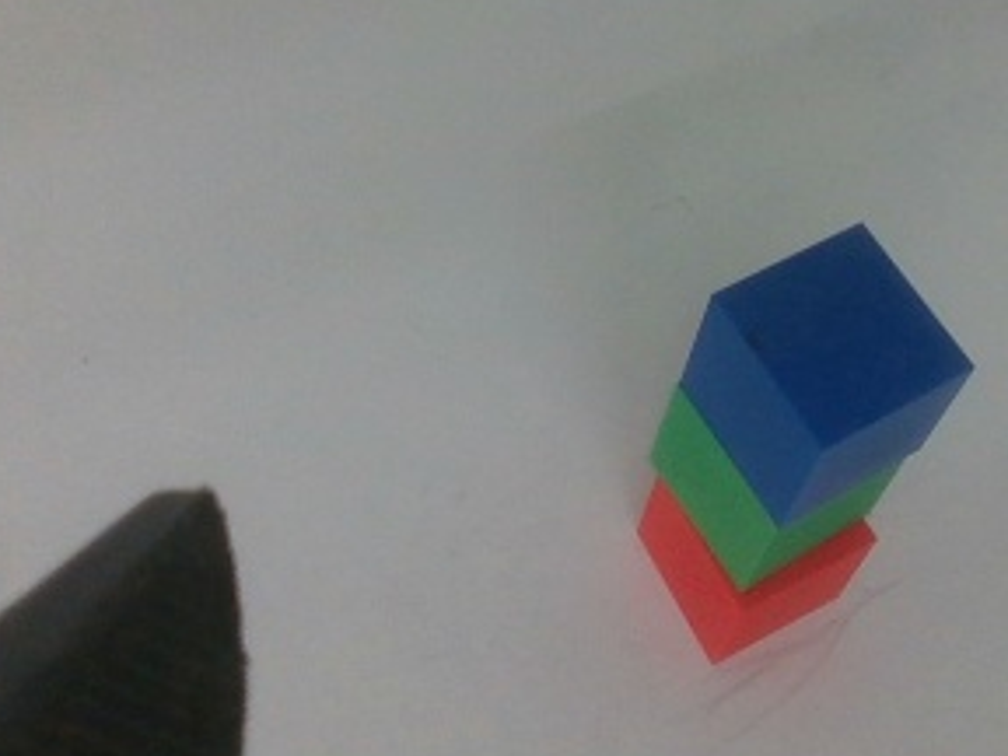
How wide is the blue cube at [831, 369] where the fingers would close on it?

65 mm.

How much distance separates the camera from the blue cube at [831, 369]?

399 mm.

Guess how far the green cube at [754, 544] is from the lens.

437 mm.

